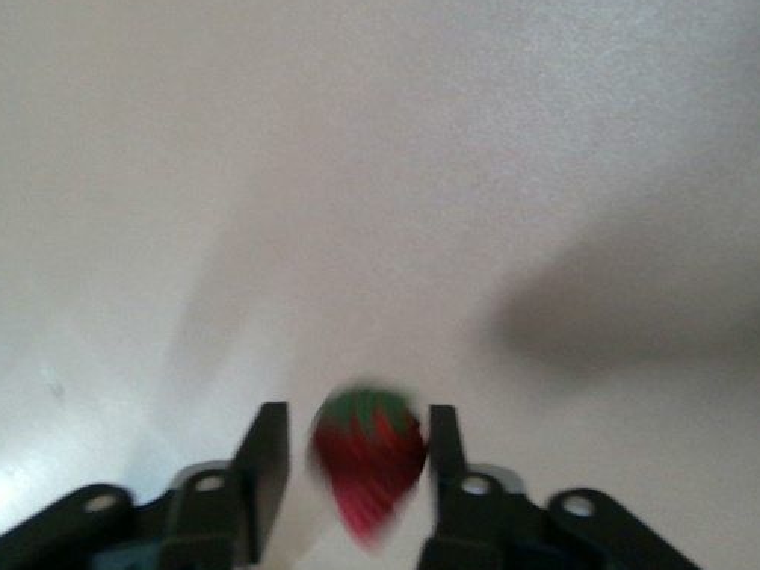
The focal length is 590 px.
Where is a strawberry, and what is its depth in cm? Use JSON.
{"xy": [369, 448], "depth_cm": 14.4}
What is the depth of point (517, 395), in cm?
20.6
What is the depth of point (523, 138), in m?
0.176
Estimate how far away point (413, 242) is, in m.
0.212
